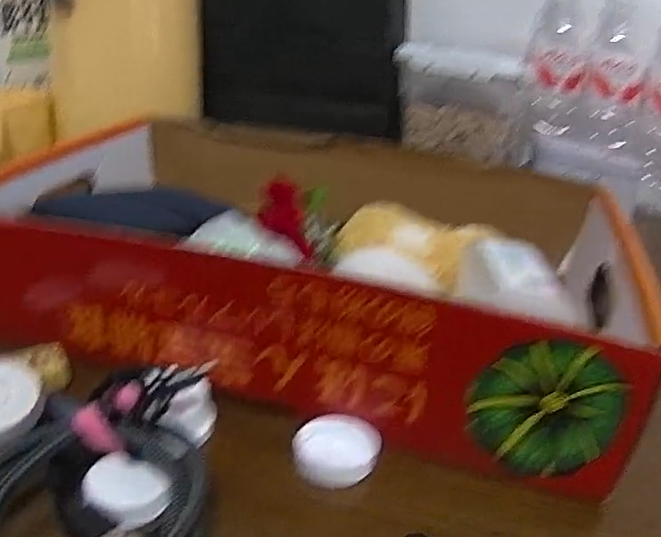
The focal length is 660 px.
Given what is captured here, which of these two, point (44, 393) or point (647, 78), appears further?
point (647, 78)

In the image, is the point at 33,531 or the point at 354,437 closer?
the point at 33,531

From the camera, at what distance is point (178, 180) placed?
49.1 centimetres

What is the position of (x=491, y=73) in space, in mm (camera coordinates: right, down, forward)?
(148, -174, 561)

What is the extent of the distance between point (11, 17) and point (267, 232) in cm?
49.6

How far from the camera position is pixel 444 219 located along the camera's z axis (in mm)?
449

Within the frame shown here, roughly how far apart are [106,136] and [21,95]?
0.226m

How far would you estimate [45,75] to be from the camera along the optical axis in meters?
0.655

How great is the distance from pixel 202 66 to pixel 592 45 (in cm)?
40.8

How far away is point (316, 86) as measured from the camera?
0.642 meters

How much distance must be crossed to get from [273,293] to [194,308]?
3.4 centimetres

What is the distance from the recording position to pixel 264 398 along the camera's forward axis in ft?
0.861

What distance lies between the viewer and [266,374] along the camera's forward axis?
25.8cm

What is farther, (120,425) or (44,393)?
(44,393)

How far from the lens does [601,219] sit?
0.378 m

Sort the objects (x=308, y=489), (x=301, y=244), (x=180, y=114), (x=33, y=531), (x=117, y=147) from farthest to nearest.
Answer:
(x=180, y=114)
(x=117, y=147)
(x=301, y=244)
(x=308, y=489)
(x=33, y=531)

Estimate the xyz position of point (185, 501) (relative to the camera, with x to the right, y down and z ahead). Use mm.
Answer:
(-41, 67, 180)

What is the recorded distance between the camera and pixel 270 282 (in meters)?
0.240

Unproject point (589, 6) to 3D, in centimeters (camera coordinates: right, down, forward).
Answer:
(28.4, -28.2, 63.1)

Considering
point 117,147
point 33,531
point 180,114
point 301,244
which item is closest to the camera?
point 33,531

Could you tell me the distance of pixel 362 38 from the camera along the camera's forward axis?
0.612 m

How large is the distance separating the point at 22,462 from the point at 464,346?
0.518 ft

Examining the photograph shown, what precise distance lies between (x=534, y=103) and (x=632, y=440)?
481 mm
